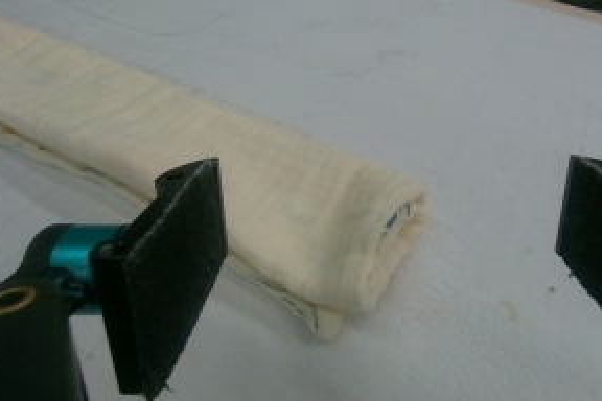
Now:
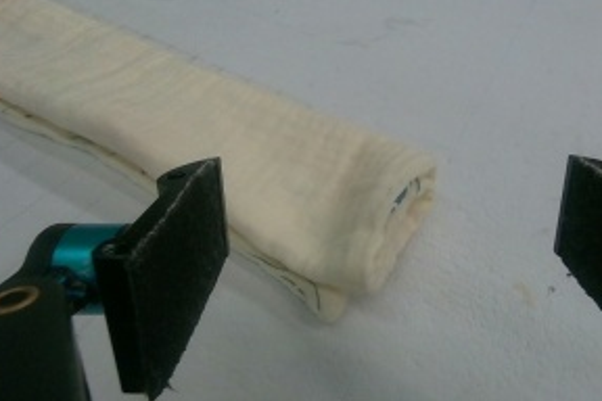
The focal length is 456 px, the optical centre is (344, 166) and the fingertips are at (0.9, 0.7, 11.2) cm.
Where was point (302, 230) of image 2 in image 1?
[301, 255]
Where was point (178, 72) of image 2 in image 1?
[183, 105]
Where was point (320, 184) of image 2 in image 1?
[318, 211]
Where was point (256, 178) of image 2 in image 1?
[257, 207]
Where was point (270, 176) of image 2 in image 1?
[271, 204]
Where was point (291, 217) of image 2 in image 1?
[291, 243]
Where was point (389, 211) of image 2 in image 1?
[381, 235]
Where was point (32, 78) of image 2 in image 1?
[49, 114]
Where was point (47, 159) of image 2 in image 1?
[59, 189]
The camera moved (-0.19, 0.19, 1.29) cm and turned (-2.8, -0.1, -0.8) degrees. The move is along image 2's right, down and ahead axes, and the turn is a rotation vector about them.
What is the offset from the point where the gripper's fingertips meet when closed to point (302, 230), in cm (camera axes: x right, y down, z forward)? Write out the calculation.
In image 1: (301, 255)
Lens distortion: small
With the camera's turn undone = (301, 255) rotated by (2.8, 0.1, 0.8) degrees = (301, 231)
Disparity in x = 301 − 302 = -1 px, too small to triangulate
Estimated depth ≈ 16.5 cm
Right of the camera = (x − centre x) × depth ÷ focal length = (302 − 344) × 16.5 ÷ 456 = -1.5 cm
Down from the camera = (y − centre y) × depth ÷ focal length = (230 − 166) × 16.5 ÷ 456 = 2.3 cm
From the fingertips = (right, down, depth) − fingertips = (-1.5, 2.3, 16.5) − (0.9, 0.7, 11.2) = (-2.4, 1.6, 5.3) cm
Between the fingers? no
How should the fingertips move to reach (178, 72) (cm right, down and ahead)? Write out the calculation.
In image 1: (183, 105)
Lens distortion: small
With the camera's turn undone = (183, 105) rotated by (2.8, 0.1, 0.8) degrees = (184, 80)
Disparity in y = 80 − 72 = 8 px, too small to triangulate
Estimated depth ≈ 21.8 cm
Right of the camera = (x − centre x) × depth ÷ focal length = (178 − 344) × 21.8 ÷ 456 = -7.9 cm
Down from the camera = (y − centre y) × depth ÷ focal length = (72 − 166) × 21.8 ÷ 456 = -4.5 cm
From the fingertips = (right, down, depth) − fingertips = (-7.9, -4.5, 21.8) − (0.9, 0.7, 11.2) = (-8.8, -5.2, 10.6) cm
Between the fingers? no
